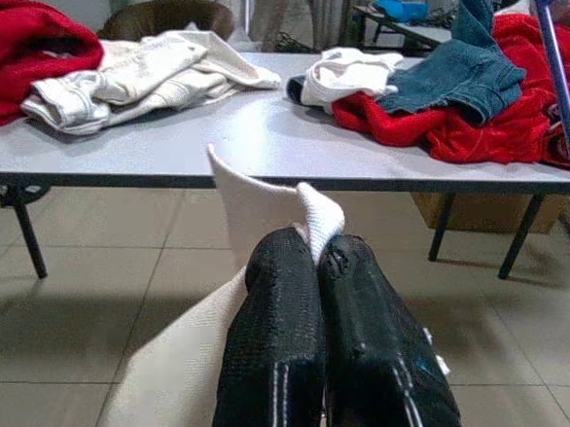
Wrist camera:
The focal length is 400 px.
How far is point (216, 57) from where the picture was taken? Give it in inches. 26.0 inches.
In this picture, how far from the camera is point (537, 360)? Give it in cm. 106.9 centimetres.
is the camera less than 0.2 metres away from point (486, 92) No.
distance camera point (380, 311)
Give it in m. 0.064 metres.
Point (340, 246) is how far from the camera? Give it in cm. 8.2 centimetres.
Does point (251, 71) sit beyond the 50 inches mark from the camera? No.
